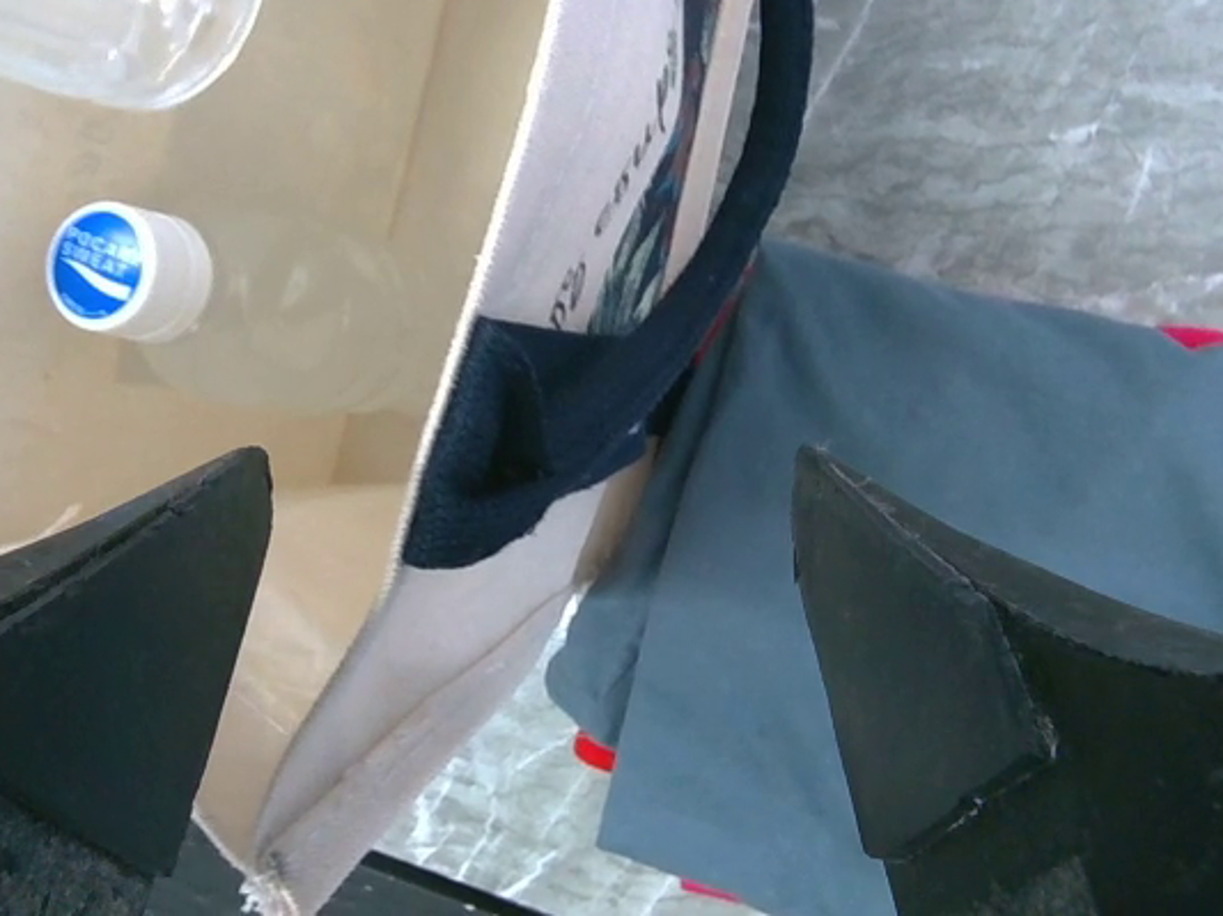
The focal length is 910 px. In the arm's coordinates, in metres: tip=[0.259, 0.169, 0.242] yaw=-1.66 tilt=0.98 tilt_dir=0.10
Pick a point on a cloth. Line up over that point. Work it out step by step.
Cloth: pixel (1102, 451)
Going straight down, the gripper lands at: (523, 472)
Offset right in the image ~ 0.134 m
Offset up in the image ~ 0.002 m
Image right, in the arm's axes = (cos(yaw), sin(yaw)) = (cos(-1.66), sin(-1.66)) = (-0.089, -0.996)
Image up, in the arm's axes = (-sin(yaw), cos(yaw)) = (0.996, -0.089)
Move = offset right * image right + offset up * image up = 0.134 * (-0.089, -0.996) + 0.002 * (0.996, -0.089) = (-0.010, -0.134) m
Goal = tip + move = (0.259, 0.169) + (-0.010, -0.134) = (0.249, 0.035) m
Distance to move = sqrt((-0.010)**2 + (-0.134)**2) = 0.134 m
Lined up before moving (within 0.02 m)? 0.134 >= 0.02, so no
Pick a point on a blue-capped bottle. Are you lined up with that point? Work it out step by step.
Blue-capped bottle: pixel (260, 308)
Going straight down, the gripper lands at: (523, 472)
Offset right in the image ~ -0.091 m
Offset up in the image ~ 0.038 m
Image right, in the arm's axes = (cos(yaw), sin(yaw)) = (cos(-1.66), sin(-1.66)) = (-0.089, -0.996)
Image up, in the arm's axes = (-sin(yaw), cos(yaw)) = (0.996, -0.089)
Move = offset right * image right + offset up * image up = -0.091 * (-0.089, -0.996) + 0.038 * (0.996, -0.089) = (0.046, 0.087) m
Goal = tip + move = (0.259, 0.169) + (0.046, 0.087) = (0.305, 0.256) m
Distance to move = sqrt(0.046**2 + 0.087**2) = 0.098 m
Lined up (within 0.02 m)? 0.098 >= 0.02, so no
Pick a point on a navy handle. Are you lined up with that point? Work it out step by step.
Navy handle: pixel (551, 405)
Going straight down, the gripper lands at: (523, 472)
Offset right in the image ~ 0.006 m
Offset up in the image ~ 0.012 m
Image right, in the arm's axes = (cos(yaw), sin(yaw)) = (cos(-1.66), sin(-1.66)) = (-0.089, -0.996)
Image up, in the arm's axes = (-sin(yaw), cos(yaw)) = (0.996, -0.089)
Move = offset right * image right + offset up * image up = 0.006 * (-0.089, -0.996) + 0.012 * (0.996, -0.089) = (0.011, -0.007) m
Goal = tip + move = (0.259, 0.169) + (0.011, -0.007) = (0.270, 0.162) m
Distance to move = sqrt(0.011**2 + (-0.007)**2) = 0.013 m
Lined up (within 0.02 m)? 0.013 < 0.02, so yes
